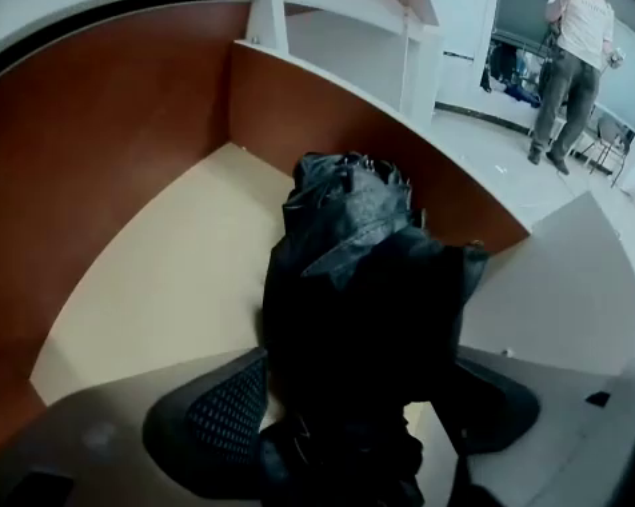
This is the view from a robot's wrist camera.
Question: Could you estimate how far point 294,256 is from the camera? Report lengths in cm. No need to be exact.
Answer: 10cm

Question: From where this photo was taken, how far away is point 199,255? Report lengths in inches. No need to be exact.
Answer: 5in

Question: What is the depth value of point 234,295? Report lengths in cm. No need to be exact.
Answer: 13cm

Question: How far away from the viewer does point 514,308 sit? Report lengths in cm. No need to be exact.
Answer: 9cm

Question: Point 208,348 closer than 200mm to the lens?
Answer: yes

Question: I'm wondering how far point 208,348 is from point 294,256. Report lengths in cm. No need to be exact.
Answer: 9cm

